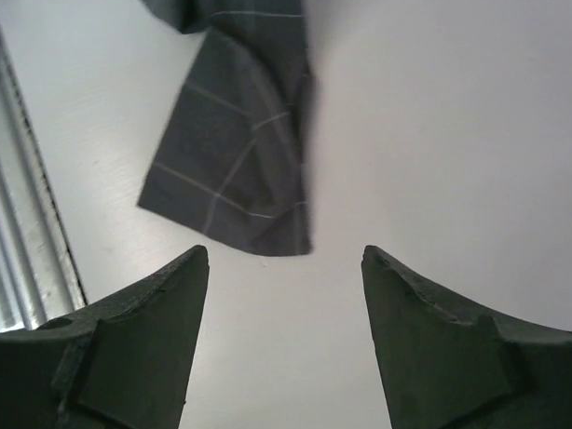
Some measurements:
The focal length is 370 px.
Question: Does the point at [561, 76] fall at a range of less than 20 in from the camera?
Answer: Yes

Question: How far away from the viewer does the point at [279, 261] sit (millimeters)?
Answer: 358 mm

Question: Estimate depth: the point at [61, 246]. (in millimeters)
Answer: 367 mm

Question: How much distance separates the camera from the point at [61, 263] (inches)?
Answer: 14.3 in

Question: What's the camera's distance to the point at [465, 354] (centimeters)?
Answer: 6.6 cm

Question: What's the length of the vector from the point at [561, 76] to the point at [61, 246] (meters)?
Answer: 0.541 m

